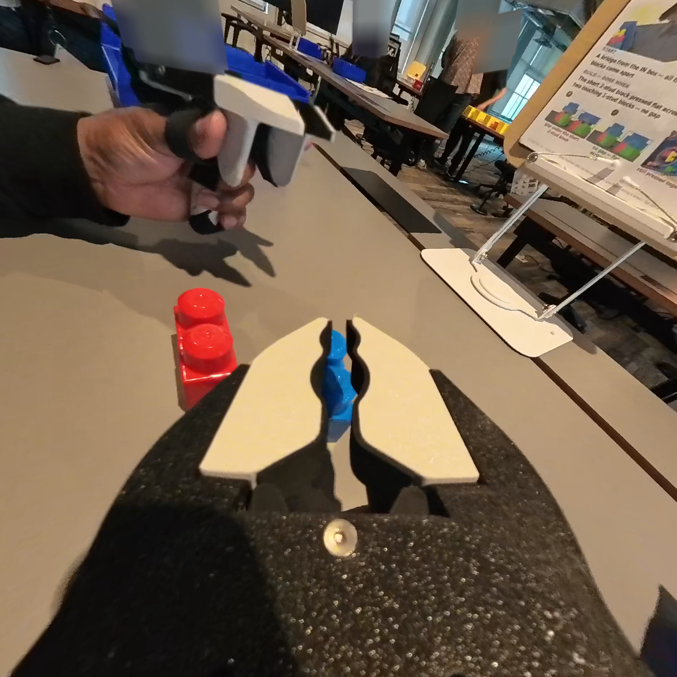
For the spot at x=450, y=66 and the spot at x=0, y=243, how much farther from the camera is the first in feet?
8.6
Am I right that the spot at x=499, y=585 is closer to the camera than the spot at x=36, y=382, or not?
Yep
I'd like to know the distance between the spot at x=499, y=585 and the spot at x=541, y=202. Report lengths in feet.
7.0
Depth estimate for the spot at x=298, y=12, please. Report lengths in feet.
8.9
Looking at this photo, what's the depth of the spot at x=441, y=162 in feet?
15.5
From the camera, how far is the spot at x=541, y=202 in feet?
5.4
